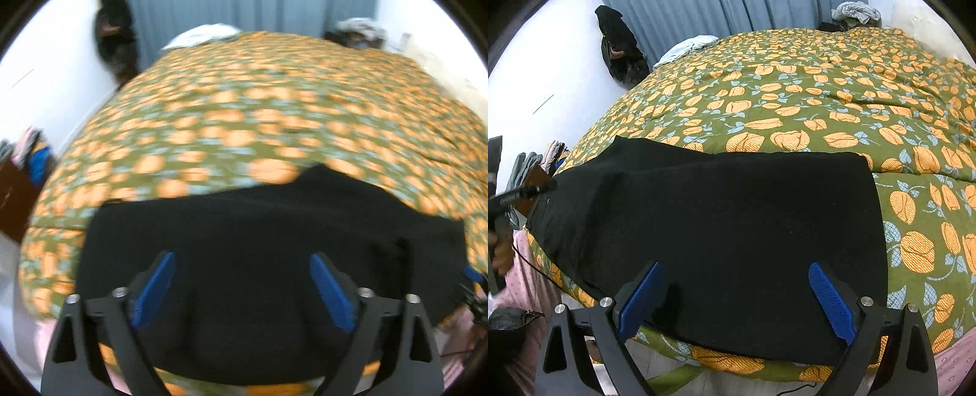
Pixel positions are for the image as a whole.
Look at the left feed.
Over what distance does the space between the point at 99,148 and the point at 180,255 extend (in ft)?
1.134

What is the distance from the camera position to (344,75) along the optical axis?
567 mm

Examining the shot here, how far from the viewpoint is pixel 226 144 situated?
0.963ft

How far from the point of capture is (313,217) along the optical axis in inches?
7.94

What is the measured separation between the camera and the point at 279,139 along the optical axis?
31.1cm

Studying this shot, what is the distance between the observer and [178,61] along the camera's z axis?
642 mm

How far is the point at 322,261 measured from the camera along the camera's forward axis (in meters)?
0.096

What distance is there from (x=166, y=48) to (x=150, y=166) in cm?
118.9

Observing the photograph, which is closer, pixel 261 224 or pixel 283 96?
pixel 261 224

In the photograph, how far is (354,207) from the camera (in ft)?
0.683

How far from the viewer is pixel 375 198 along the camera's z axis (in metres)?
0.204

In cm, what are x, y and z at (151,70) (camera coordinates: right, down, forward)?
(-40.5, -59.4, 62.7)

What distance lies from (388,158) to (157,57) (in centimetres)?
265.5

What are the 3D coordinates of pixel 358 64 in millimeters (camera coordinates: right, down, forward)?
(655, -762, 687)

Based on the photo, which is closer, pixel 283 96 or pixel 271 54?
pixel 283 96

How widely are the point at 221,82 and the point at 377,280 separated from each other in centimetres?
49.7

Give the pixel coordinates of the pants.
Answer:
[261,243]

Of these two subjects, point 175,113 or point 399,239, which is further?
point 175,113
